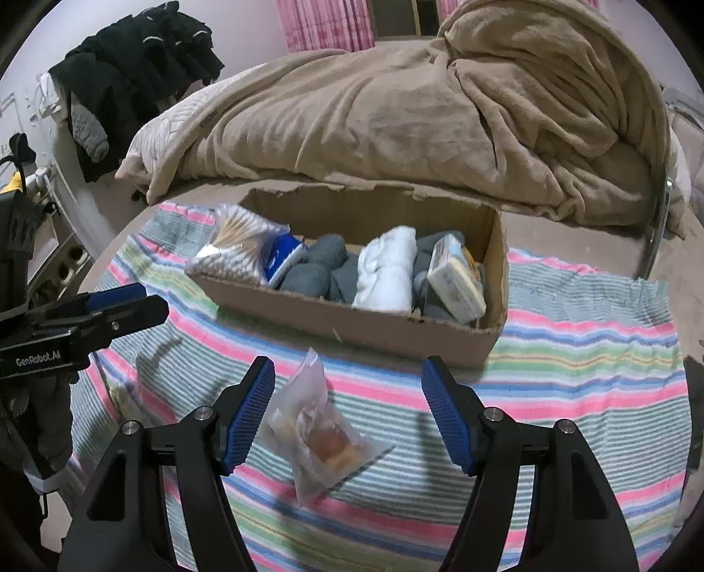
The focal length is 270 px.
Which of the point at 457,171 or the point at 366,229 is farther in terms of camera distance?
the point at 457,171

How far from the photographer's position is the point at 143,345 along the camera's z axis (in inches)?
9.52

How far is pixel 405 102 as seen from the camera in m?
0.328

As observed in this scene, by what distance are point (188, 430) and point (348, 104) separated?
452mm

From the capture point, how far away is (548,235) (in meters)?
0.305

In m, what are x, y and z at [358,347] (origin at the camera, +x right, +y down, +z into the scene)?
(0.008, 0.047, 0.211)

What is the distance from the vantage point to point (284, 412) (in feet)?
0.461

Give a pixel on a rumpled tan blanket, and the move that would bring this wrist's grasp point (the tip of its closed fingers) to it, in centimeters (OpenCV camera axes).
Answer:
(396,110), offset (7.0, -30.0, 20.7)

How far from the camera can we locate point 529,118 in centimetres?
25.6

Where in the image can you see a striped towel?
[572, 352]

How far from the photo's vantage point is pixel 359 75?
39.8 cm

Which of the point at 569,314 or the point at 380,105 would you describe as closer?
the point at 569,314

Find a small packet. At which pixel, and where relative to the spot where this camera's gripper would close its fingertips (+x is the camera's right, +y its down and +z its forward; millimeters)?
[458,277], offset (69, -43, 33)

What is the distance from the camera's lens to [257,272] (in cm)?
21.5

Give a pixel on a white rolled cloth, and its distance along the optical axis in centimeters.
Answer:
[387, 269], 18.2 centimeters

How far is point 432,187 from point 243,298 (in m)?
0.322

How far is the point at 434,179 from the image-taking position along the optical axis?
0.377 meters

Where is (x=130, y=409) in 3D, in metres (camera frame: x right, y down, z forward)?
(-0.236, 0.131, 0.199)

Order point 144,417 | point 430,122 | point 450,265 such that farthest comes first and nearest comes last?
1. point 430,122
2. point 144,417
3. point 450,265

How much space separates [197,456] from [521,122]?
45.2 cm

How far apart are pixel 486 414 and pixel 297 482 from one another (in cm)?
13.1

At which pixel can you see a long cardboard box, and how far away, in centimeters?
(352, 319), 17.0 centimeters
